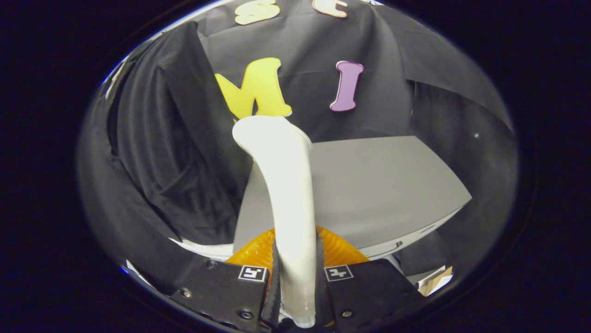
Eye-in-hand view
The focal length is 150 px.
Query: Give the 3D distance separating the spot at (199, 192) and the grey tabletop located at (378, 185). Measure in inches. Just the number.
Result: 13.0
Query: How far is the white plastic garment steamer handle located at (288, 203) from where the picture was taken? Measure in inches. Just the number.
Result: 4.6
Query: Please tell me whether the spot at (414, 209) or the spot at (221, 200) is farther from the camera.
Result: spot at (221, 200)
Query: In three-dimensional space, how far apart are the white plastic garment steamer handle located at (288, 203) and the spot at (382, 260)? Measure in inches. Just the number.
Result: 3.4
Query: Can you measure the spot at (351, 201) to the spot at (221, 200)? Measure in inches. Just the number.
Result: 9.5
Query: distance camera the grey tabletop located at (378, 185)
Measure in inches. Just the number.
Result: 10.0
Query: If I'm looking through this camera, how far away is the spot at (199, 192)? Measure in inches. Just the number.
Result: 8.6
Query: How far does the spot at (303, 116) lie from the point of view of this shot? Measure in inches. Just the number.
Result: 26.0
